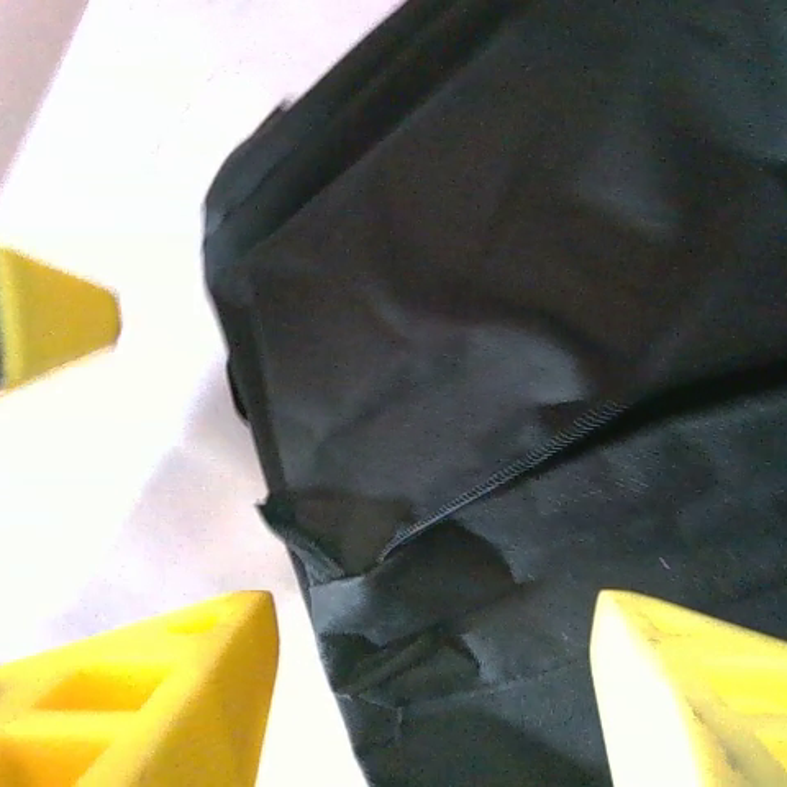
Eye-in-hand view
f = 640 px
**Question:** Is it true that the zipper at (x=515, y=468) is anywhere but the right half of the image?
**Answer:** No.

**Question:** Hit the fabric at (x=581, y=279) from its right side, as seen in the image: would it move toward the picture's middle?
**Answer:** Yes.

